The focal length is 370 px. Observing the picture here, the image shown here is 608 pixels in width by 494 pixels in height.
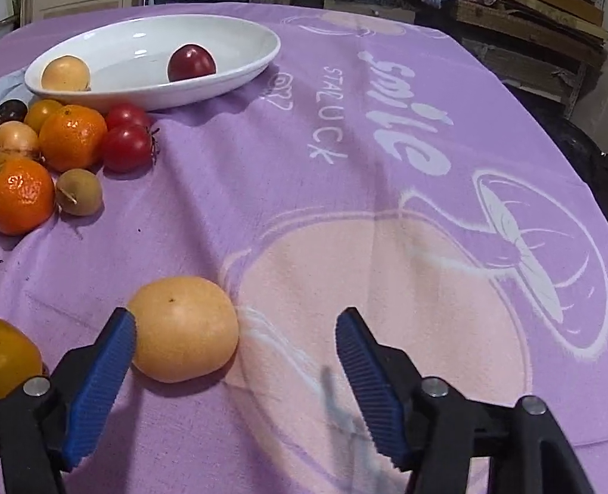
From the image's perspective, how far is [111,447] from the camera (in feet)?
0.36

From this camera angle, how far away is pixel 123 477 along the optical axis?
0.338ft

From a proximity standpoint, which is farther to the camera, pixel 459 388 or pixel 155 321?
pixel 459 388

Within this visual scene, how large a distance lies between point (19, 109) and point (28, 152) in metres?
0.10

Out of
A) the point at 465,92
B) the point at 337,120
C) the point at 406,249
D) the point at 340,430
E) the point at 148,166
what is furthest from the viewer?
the point at 465,92

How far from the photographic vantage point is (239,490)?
0.11 metres

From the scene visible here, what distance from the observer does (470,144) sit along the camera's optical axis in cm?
29.7

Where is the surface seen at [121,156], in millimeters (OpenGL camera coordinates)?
(-110, 55, -198)

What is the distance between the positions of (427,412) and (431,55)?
0.55 meters

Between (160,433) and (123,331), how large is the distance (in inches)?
2.00

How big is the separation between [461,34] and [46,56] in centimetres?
134.6

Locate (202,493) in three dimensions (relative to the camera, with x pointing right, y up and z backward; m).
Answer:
(-0.031, -0.089, -0.106)

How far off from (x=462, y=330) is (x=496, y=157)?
0.637 ft

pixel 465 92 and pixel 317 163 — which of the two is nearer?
pixel 317 163

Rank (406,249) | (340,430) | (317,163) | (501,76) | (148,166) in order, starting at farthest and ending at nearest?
(501,76), (317,163), (148,166), (406,249), (340,430)

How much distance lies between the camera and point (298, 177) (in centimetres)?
22.8

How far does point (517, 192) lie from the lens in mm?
259

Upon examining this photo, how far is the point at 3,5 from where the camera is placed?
3.024ft

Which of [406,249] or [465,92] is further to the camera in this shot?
[465,92]

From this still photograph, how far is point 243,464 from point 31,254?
0.488ft

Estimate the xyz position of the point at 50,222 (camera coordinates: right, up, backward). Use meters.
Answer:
(-0.143, 0.012, -0.173)

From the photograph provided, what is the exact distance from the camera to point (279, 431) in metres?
0.12

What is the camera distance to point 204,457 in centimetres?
11.5
